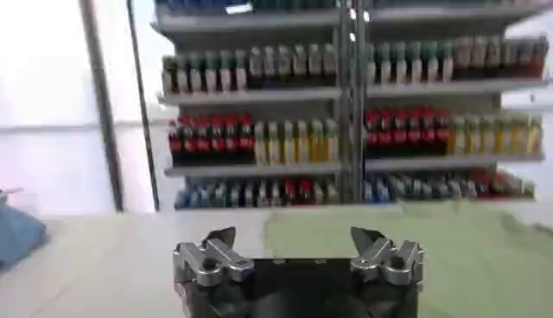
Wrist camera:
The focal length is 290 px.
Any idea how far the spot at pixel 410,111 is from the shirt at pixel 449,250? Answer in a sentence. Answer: The segment joining the spot at pixel 410,111 and the shirt at pixel 449,250 has a length of 988 millimetres.
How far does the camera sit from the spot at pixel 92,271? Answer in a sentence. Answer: The spot at pixel 92,271 appears at a camera distance of 452 millimetres.
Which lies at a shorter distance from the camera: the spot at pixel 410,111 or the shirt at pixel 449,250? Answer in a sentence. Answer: Comparing the spot at pixel 410,111 with the shirt at pixel 449,250, the nearer to the camera is the shirt at pixel 449,250.
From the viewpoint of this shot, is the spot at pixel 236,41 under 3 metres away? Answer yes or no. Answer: Yes
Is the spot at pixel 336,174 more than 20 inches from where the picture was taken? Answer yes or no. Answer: Yes
